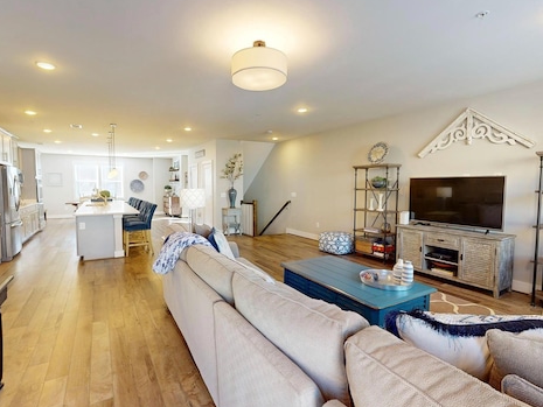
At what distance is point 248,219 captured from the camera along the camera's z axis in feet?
24.9

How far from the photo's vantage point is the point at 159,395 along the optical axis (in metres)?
1.79

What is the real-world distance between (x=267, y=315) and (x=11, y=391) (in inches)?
74.5

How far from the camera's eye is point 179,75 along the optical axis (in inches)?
121

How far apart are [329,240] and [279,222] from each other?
272 centimetres

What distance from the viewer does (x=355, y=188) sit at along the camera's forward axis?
5.84 meters

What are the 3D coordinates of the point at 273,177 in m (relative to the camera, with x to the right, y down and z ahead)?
(0.04, -0.75, 8.40)

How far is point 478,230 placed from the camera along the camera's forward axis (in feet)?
13.5

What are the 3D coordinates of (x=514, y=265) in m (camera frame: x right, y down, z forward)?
(3.08, 0.79, 3.90)

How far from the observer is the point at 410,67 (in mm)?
3028

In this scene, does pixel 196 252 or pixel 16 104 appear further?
pixel 16 104

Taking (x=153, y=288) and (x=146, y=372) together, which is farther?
(x=153, y=288)

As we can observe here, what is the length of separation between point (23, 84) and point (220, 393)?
12.9ft

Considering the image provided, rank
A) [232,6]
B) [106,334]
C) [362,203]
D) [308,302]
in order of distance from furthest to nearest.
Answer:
1. [362,203]
2. [106,334]
3. [232,6]
4. [308,302]

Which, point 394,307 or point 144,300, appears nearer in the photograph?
point 394,307

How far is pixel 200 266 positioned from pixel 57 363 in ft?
4.37

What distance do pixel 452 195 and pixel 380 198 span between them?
1251 millimetres

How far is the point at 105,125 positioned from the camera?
5540mm

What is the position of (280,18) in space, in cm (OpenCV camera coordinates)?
(6, -134, 208)

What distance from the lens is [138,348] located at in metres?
2.28

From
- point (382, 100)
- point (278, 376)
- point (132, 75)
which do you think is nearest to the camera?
point (278, 376)

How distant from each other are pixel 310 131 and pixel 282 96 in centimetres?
269

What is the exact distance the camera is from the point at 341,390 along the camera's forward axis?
3.02 ft
